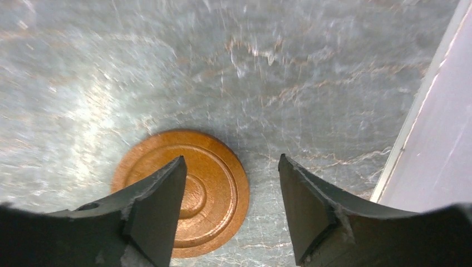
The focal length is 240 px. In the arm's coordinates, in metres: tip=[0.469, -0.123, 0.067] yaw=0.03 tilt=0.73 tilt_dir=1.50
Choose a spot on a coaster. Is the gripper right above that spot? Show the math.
Coaster: pixel (215, 202)
Spot straight below the gripper: (228, 145)
Offset right in the picture ≈ -0.010 m
Offset up in the picture ≈ -0.048 m
Picture right, in the arm's axes = (cos(yaw), sin(yaw)) = (cos(0.03), sin(0.03)) = (1.000, 0.030)
Picture up, in the arm's axes = (-sin(yaw), cos(yaw)) = (-0.030, 1.000)
Move = offset right · picture right + offset up · picture up = -0.010 · (1.000, 0.030) + (-0.048) · (-0.030, 1.000) = (-0.009, -0.048) m
Target = tip + move = (0.469, -0.123) + (-0.009, -0.048) = (0.460, -0.171) m
Distance to move = √((-0.009)² + (-0.048)²) = 0.049 m
Lined up (within 0.02 m)? 0.049 ≥ 0.02, so no
